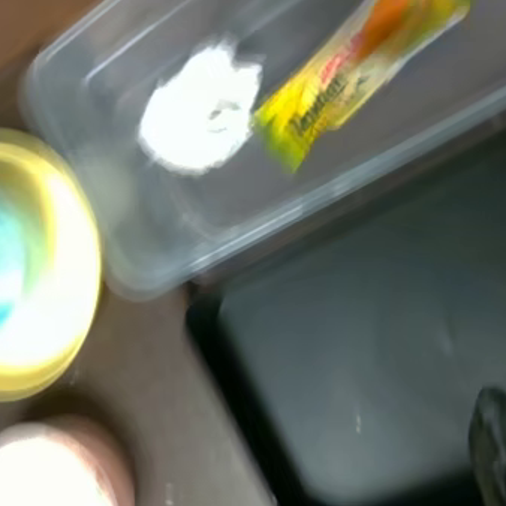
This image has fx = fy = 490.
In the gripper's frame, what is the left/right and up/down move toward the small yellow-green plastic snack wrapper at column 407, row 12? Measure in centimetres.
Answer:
Right 9.7 centimetres / up 7.9 centimetres.
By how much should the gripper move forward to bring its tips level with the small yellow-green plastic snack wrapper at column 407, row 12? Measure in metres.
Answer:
~0.218 metres.
